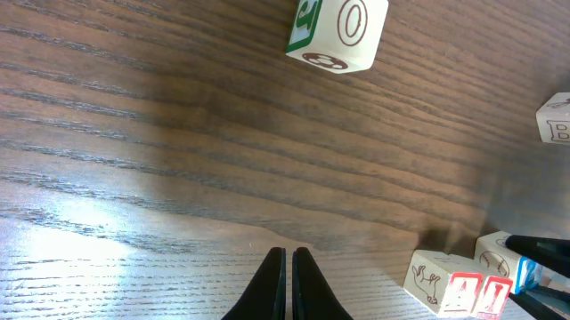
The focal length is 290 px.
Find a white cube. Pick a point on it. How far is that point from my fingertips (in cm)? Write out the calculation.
Where the fingertips would meet: at (284, 262), depth ≈ 9.5 cm
White cube: at (553, 115), depth ≈ 21.0 cm
Forward = object depth − fingertip depth = 21.0 − 9.5 = 11.5 cm
Right of the fingertips ≈ 19.7 cm
Down from the fingertips ≈ -6.7 cm
Straight-line distance = √(forward² + right² + down²) = √(11.5² + 19.7² + (-6.7)²) = 23.8 cm
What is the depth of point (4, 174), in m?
0.108
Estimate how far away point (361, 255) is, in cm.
18.0
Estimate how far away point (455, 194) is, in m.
0.203
